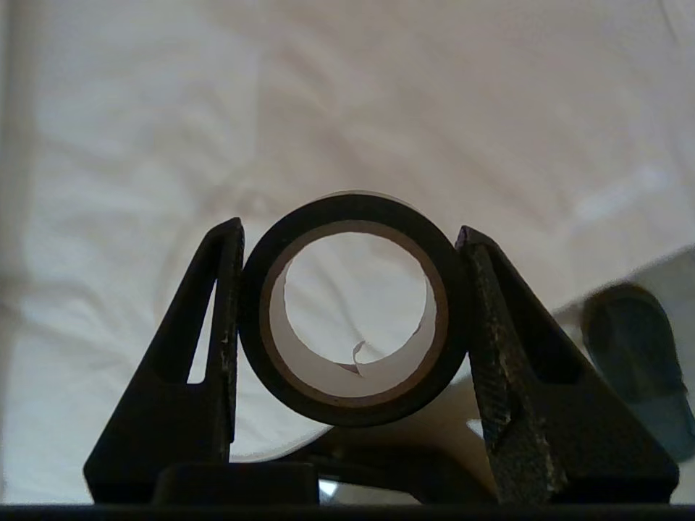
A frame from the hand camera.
(1) So how far away from us is the surface at (x=352, y=200) in this picture?
Solution: The distance between the lens and the surface at (x=352, y=200) is 11.3 cm.
(2) So how far away from us is the surface at (x=591, y=186) in this picture?
Solution: The distance between the lens and the surface at (x=591, y=186) is 19.2 cm.
(3) So how far away from us is the surface at (x=367, y=268) in this picture?
Solution: The distance between the lens and the surface at (x=367, y=268) is 21.2 cm.
(4) So how far away from us is the surface at (x=525, y=420) in this picture?
Solution: The distance between the lens and the surface at (x=525, y=420) is 8.0 cm.
(5) So how far away from us is the surface at (x=591, y=119) in this picture?
Solution: The distance between the lens and the surface at (x=591, y=119) is 18.5 cm.
(6) So how far away from us is the surface at (x=592, y=203) in this picture?
Solution: The distance between the lens and the surface at (x=592, y=203) is 19.5 cm.
(7) Give the depth of the surface at (x=675, y=184) relative to the camera.
Solution: From where the picture was taken, the surface at (x=675, y=184) is about 19.3 cm away.
